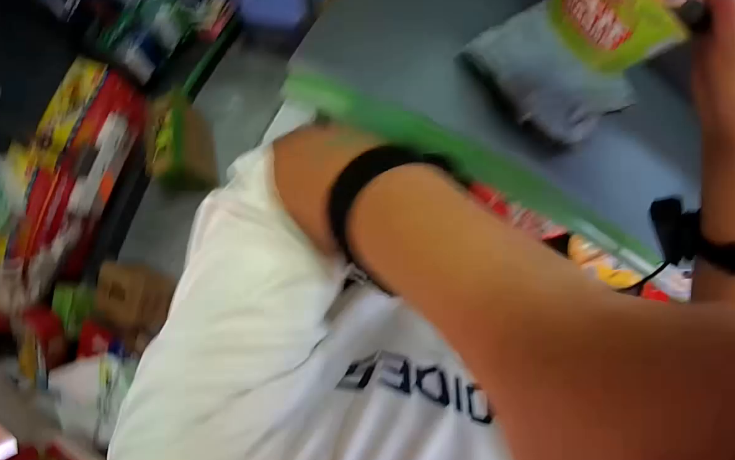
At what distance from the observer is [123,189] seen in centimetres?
132.1

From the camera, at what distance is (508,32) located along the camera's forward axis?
365 millimetres

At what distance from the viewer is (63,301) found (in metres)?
1.123

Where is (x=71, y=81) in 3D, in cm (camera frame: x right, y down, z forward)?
(-106.9, -56.8, 99.7)

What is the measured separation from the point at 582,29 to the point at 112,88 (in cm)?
141.5

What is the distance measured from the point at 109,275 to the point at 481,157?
1.328 meters

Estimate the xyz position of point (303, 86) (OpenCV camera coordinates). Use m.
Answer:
(-0.071, -0.160, 0.399)

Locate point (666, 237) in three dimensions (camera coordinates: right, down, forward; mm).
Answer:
(276, 1, 273)

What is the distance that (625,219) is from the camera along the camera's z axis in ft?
1.263

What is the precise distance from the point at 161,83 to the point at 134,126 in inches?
8.12

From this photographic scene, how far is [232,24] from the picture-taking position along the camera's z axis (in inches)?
57.50

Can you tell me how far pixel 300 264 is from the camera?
0.225 meters

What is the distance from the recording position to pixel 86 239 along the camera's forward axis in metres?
1.186

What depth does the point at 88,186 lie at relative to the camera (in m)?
1.113

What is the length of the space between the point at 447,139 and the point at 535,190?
0.113 meters

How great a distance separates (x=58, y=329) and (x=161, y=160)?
2.507ft

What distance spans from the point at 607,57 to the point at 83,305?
167.8cm

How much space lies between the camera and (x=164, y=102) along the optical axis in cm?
116.4
